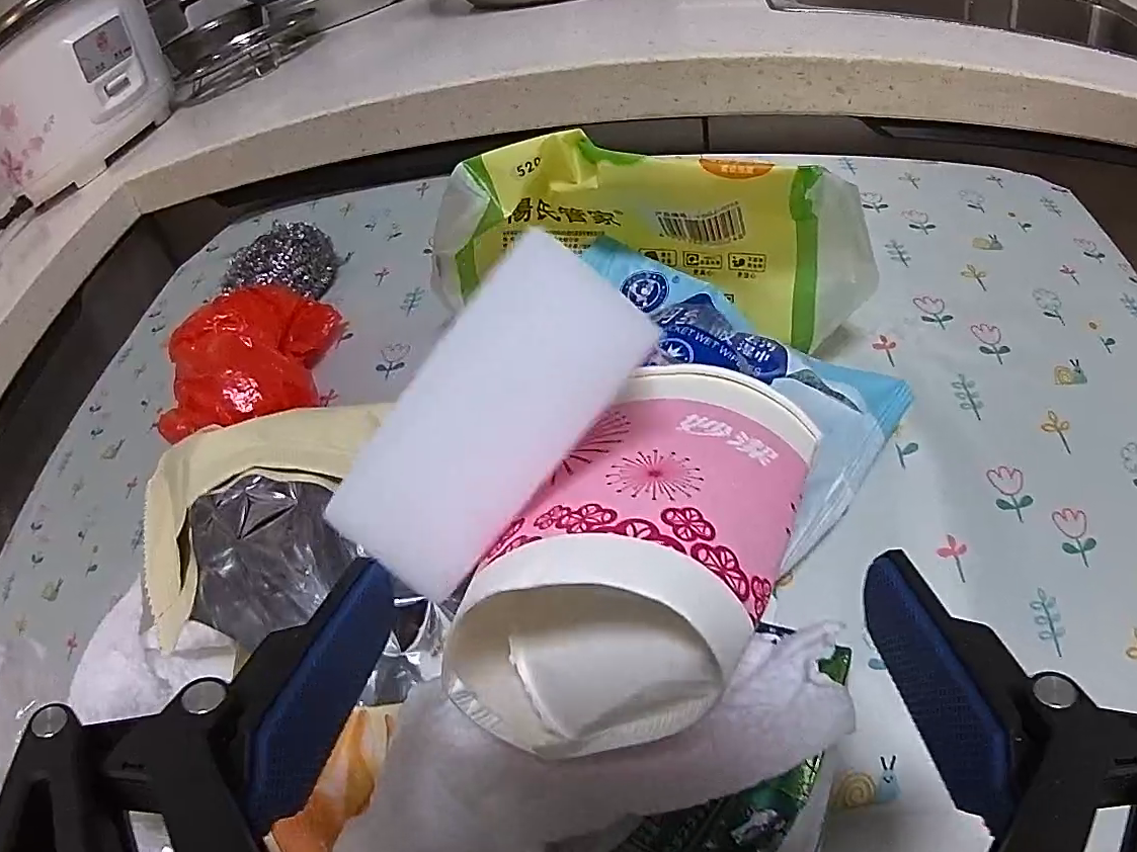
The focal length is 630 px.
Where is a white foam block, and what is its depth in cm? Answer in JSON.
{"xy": [506, 414], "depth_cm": 10.4}
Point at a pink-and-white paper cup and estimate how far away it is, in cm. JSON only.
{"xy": [658, 525], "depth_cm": 10.2}
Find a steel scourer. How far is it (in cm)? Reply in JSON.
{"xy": [283, 257], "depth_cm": 32.3}
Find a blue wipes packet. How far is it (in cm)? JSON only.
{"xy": [729, 343], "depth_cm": 19.2}
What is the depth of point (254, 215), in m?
0.444
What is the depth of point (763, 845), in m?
0.109
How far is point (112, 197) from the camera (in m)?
0.393
